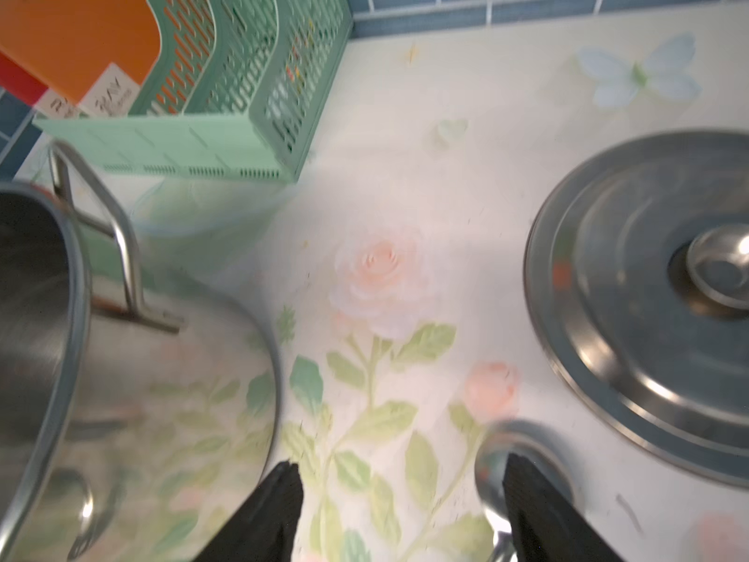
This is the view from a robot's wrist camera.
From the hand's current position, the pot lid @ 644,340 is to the right.
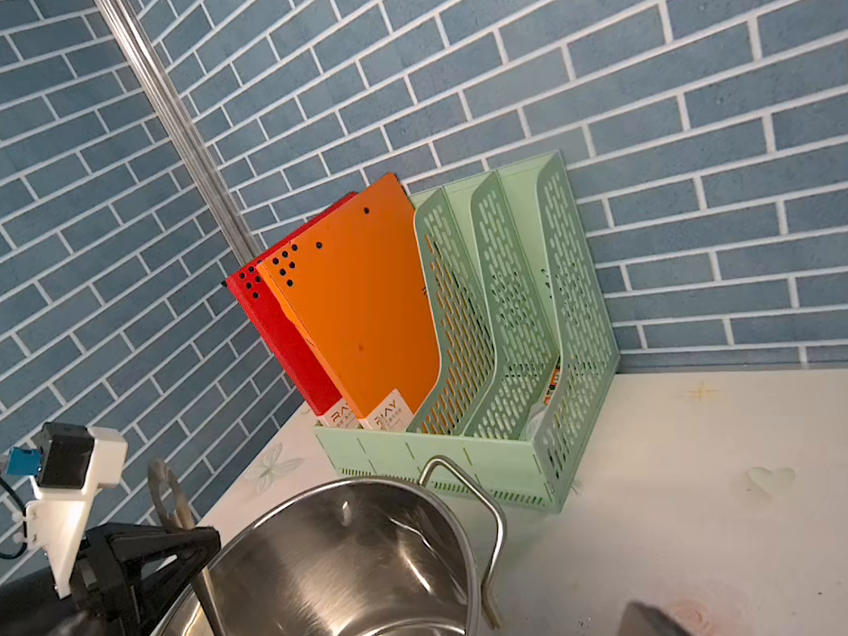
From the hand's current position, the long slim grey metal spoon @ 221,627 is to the left.
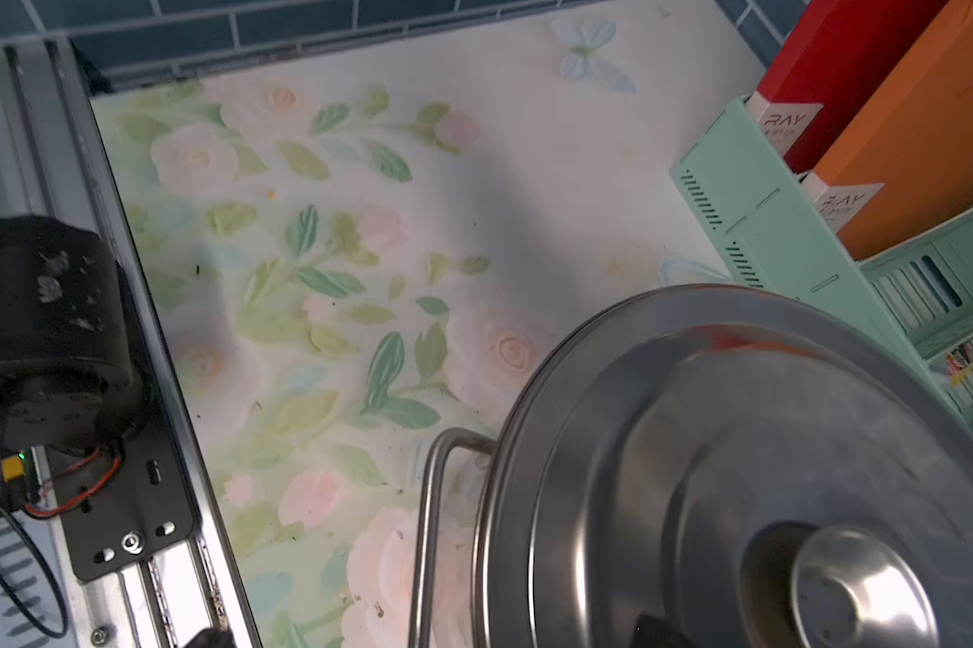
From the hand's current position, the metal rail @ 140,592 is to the left.
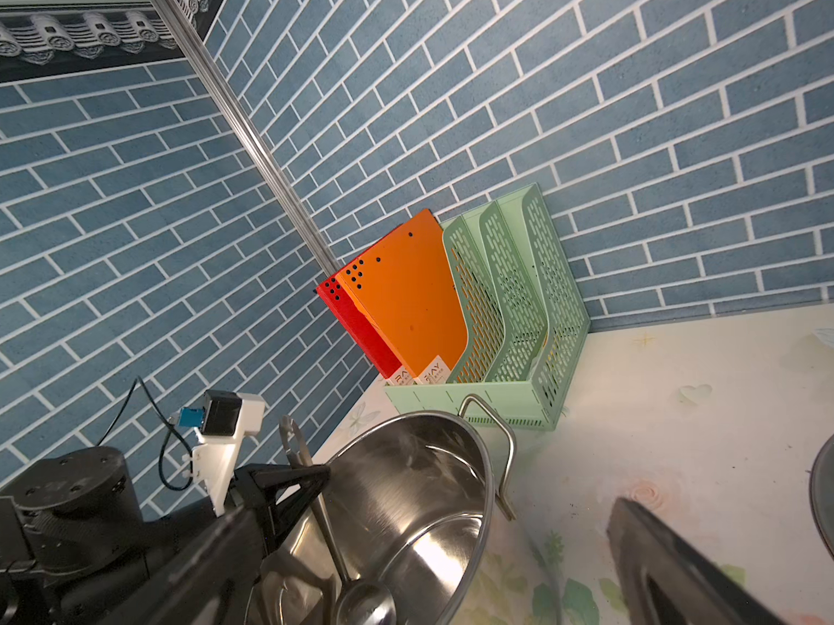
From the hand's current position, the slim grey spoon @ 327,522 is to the left.
